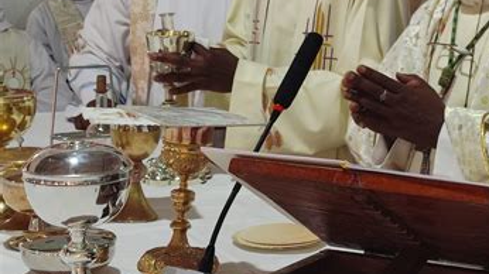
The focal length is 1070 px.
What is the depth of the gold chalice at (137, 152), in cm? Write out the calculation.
Endpoints: (135, 125), (135, 222)
Physical size ≈ 24.8 cm
Size in pixels = 222 - 125 = 97 px
Depth = focal length * physical size / size in pixels = 1070 * 24.8 / 97 = 273.6 cm
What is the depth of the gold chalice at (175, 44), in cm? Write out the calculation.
Endpoints: (170, 12), (170, 105)
Physical size ≈ 24.9 cm
Size in pixels = 105 - 12 = 93 px
Depth = focal length * physical size / size in pixels = 1070 * 24.9 / 93 = 286.5 cm
